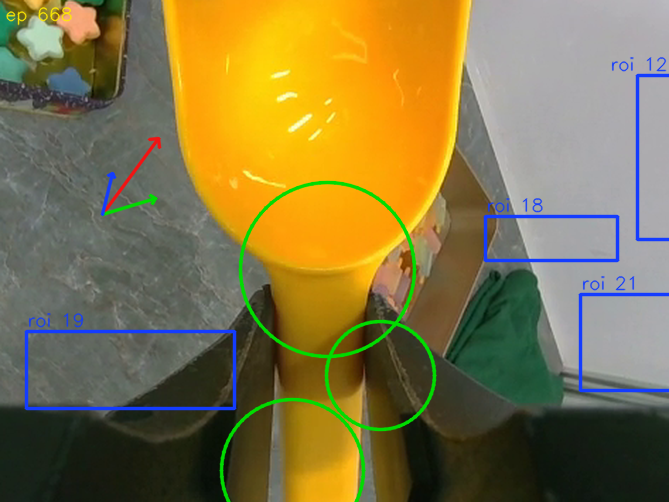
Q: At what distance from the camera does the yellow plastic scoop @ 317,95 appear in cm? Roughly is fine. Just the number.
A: 12
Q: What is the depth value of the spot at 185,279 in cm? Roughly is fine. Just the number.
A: 38
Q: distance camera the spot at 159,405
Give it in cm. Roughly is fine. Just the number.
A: 8
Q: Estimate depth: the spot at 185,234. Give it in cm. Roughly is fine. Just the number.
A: 38
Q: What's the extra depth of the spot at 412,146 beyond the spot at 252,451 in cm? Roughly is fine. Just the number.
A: 3
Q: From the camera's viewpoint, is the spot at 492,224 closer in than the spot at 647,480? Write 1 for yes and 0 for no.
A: 0
